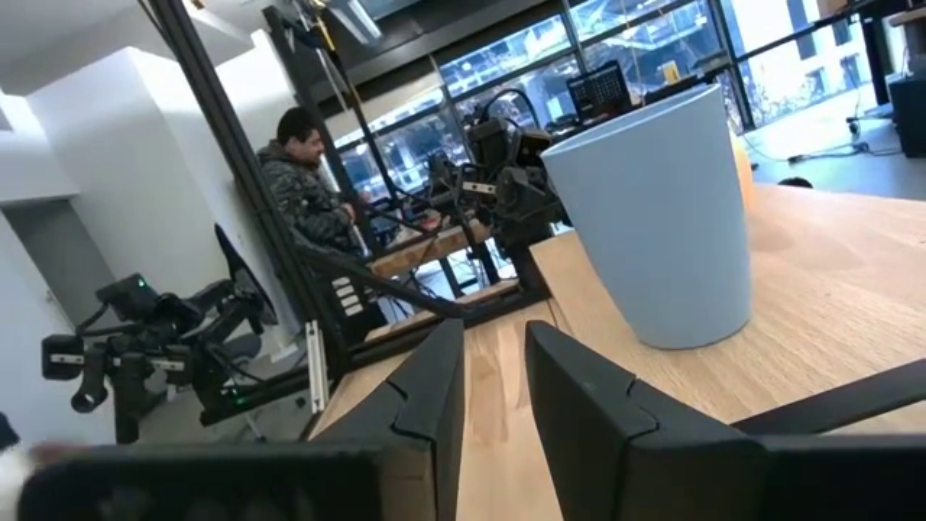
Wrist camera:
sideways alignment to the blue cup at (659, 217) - 6.6 centimeters right.
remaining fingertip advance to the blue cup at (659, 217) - 8.1 centimeters.
